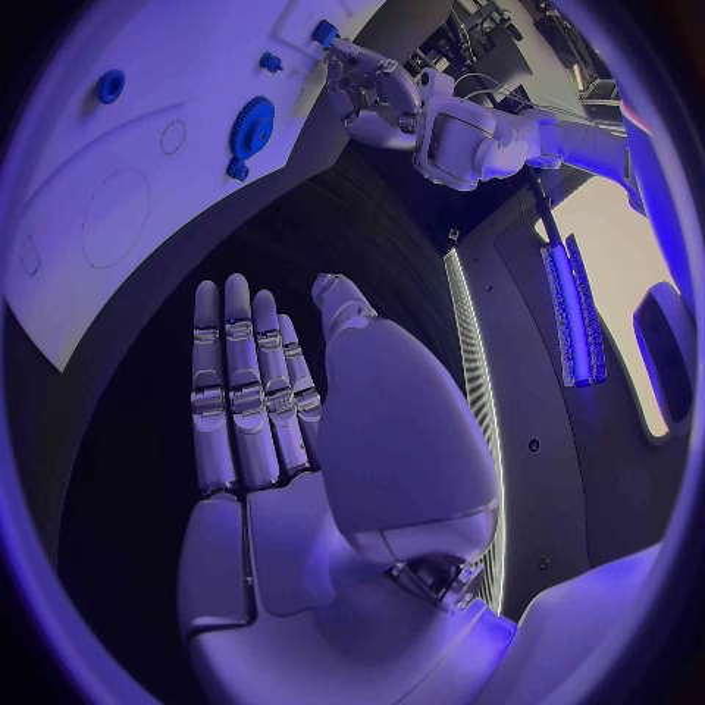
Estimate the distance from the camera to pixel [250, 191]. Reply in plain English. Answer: The estimated depth of pixel [250, 191] from the camera is 0.27 m.
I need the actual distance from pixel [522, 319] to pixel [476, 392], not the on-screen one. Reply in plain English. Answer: The actual distance between pixel [522, 319] and pixel [476, 392] is close to 0.77 m.
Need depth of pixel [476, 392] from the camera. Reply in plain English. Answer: The camera depth at pixel [476, 392] is 1.69 m.
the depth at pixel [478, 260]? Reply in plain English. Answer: The distance between the lens and pixel [478, 260] is 2.23 m.
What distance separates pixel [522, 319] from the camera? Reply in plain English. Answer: The camera sees pixel [522, 319] at a depth of 1.50 m.
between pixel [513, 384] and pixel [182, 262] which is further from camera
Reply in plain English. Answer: When pixel [513, 384] and pixel [182, 262] are compared by camera distance, the farther is pixel [513, 384].
